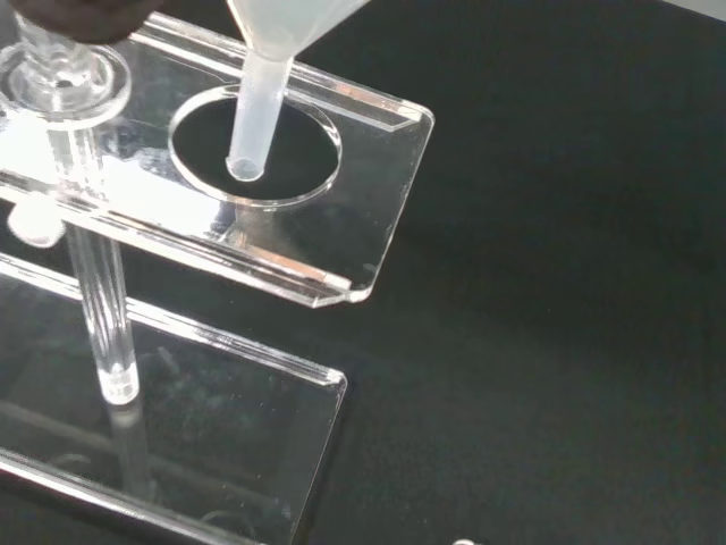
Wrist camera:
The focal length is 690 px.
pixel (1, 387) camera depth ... 0.325 metres
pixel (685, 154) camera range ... 0.533 metres
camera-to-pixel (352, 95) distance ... 0.206 metres
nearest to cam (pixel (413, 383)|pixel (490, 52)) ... pixel (413, 383)
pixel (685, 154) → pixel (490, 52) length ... 0.172 metres
